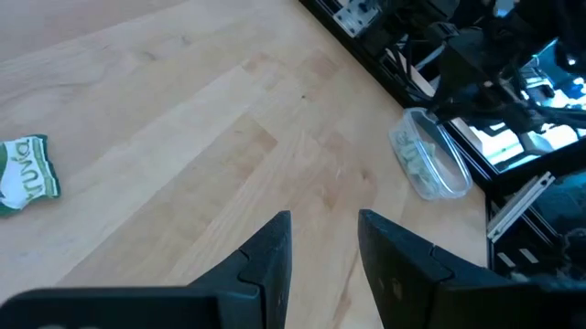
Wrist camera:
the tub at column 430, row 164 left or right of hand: Right.
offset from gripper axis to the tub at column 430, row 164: Right by 7.0 inches, then down by 3.2 inches.
